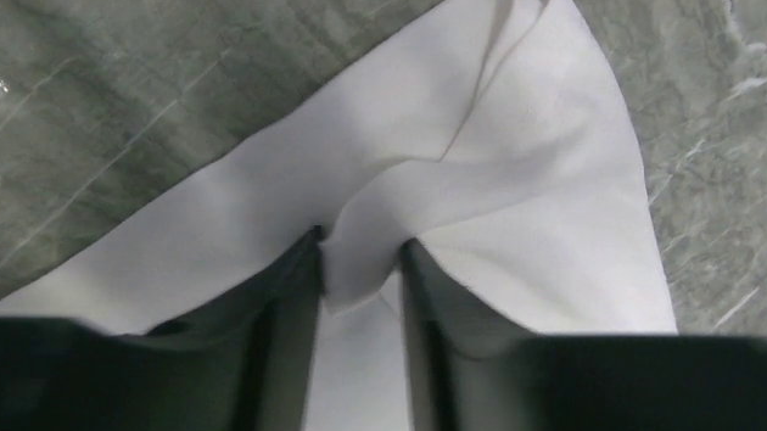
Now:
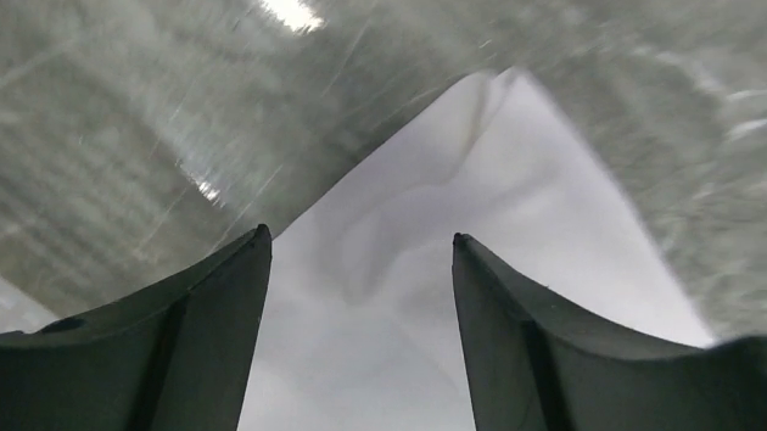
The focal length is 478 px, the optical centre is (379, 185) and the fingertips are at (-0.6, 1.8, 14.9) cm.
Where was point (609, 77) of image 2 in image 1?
out of view
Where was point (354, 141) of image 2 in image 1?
[343, 29]
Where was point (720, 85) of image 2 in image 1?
[745, 31]
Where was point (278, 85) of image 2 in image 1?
out of view
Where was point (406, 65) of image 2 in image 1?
out of view
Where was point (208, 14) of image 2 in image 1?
out of view
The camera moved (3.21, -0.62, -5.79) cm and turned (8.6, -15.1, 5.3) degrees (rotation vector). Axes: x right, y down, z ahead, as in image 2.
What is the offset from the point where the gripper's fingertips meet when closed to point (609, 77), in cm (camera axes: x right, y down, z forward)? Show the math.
In image 1: out of view, so can't triangulate
Estimated depth: about 19.9 cm
Right of the camera: about 9.7 cm
Down from the camera: about -4.6 cm
From the fingertips = (right, down, depth) - fingertips = (9.7, -4.6, 19.9) - (-0.6, 1.8, 14.9) = (10.3, -6.4, 5.0) cm
Would the fingertips close on that exact spot? no
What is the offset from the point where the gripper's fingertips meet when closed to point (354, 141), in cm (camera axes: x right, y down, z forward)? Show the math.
In image 1: (343, 29)
Lens distortion: small
Corrected for the turn = (343, 29) rotated by (-8.6, 15.1, -5.3) degrees = (458, 102)
Parallax in x = 458 - 354 = 104 px
Pixels from centre = 458 - 379 = 79 px
Depth = (focal length * move right - pixels from centre * move ahead) / parallax = (478 * 3.21 - 79 * (-5.79)) / 104 = (1534.38 - (-457.41)) / 104 = 1991.79 / 104 = 19.2 cm
Right of the camera = (x - centre x) * depth / focal length = (354 - 379) * 19.2 / 478 = -1.0 cm
Down from the camera = (y - centre y) * depth / focal length = (141 - 185) * 19.2 / 478 = -1.8 cm
From the fingertips = (right, down, depth) - fingertips = (-1.0, -1.8, 19.2) - (-0.6, 1.8, 14.9) = (-0.4, -3.6, 4.3) cm
Would the fingertips close on that exact spot? no
